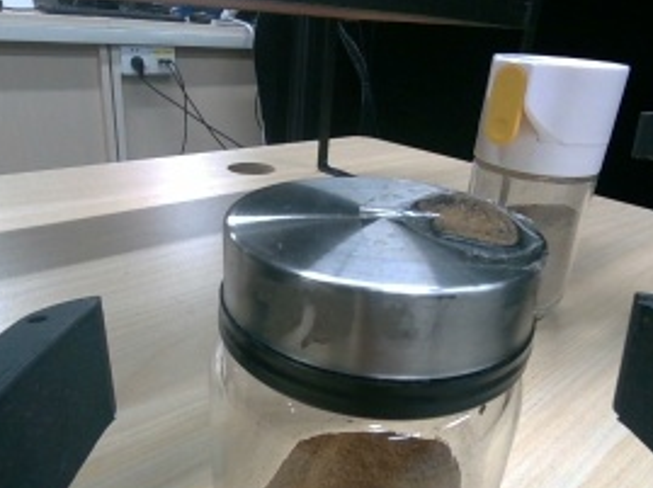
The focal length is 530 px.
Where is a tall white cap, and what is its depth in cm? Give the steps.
Location: (554, 95)
Edges: (538, 174), (561, 60)
Size in the image = √((561 - 538)² + (174 - 60)²) = 116 px
Real size ≈ 5.6 cm
Depth = focal length · real size / size in the image = 530 · 5.6 / 116 = 25.6 cm
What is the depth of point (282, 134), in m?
1.79
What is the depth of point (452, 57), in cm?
131.4
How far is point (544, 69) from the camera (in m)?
0.26
